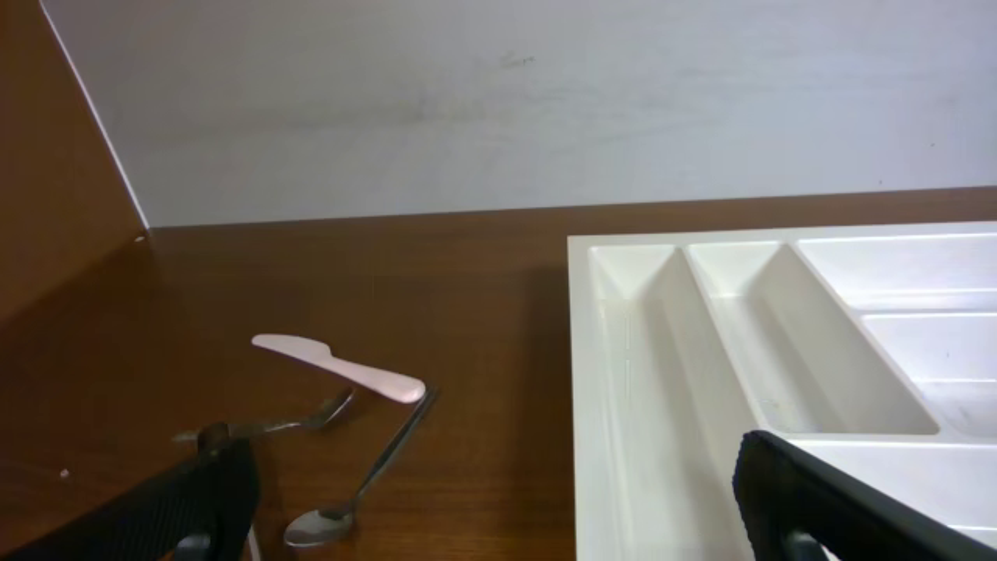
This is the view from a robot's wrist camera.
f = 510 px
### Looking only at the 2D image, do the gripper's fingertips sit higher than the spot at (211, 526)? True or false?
true

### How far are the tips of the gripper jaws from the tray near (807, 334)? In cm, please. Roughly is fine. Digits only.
33

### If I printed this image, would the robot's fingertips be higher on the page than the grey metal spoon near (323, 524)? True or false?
true

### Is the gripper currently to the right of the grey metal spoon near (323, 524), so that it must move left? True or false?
true

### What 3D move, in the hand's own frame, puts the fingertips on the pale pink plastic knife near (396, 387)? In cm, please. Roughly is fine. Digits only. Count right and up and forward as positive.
[-7, -15, 22]

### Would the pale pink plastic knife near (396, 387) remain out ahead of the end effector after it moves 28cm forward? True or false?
false

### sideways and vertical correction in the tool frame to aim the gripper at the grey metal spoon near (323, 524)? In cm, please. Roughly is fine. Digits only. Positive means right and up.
[-9, -16]

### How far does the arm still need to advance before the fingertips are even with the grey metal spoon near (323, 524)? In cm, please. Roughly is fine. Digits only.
11

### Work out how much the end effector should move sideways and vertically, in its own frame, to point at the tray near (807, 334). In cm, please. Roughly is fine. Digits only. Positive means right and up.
[21, -11]

